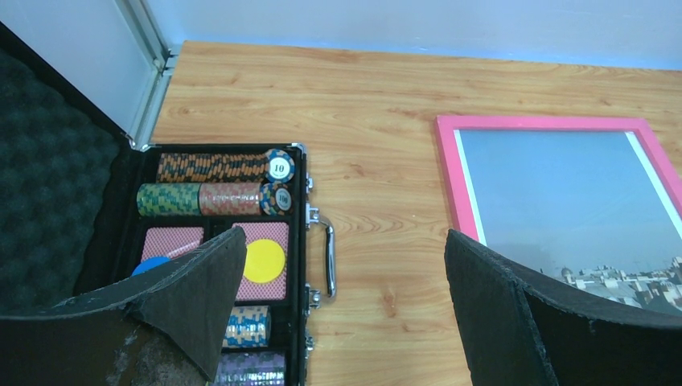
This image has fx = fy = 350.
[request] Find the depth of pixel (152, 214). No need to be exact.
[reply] roughly 16 in
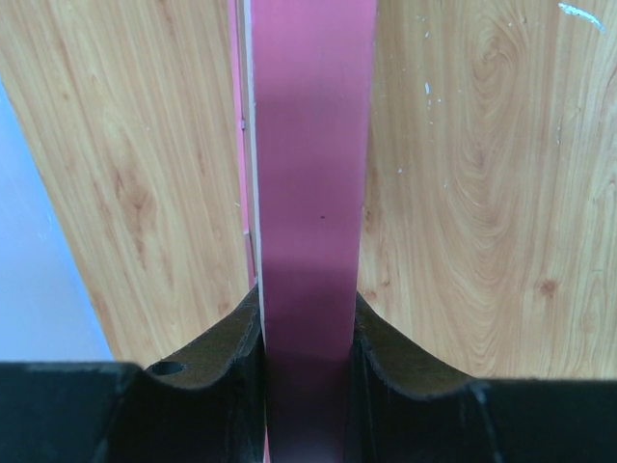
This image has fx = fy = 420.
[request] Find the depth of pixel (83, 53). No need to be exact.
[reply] roughly 17 in
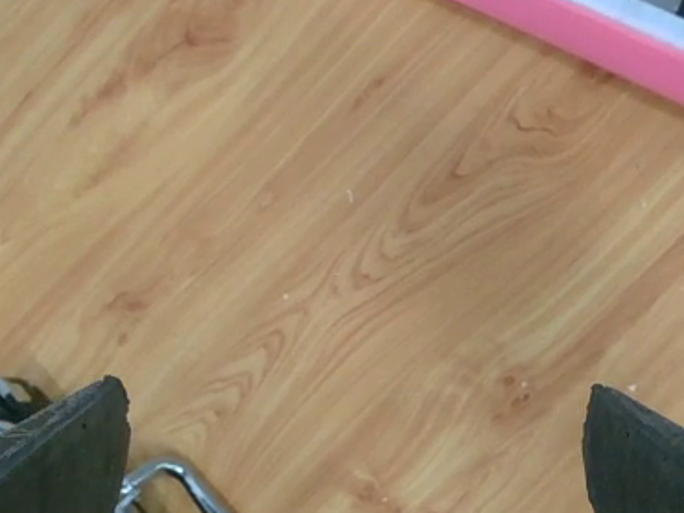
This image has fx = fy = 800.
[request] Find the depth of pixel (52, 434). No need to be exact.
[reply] roughly 4 in
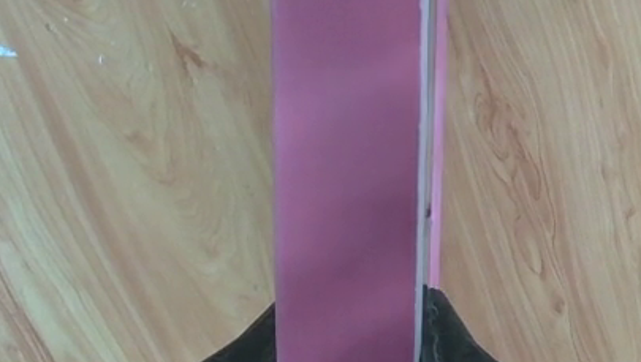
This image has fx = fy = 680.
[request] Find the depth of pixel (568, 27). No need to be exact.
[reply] roughly 17 in
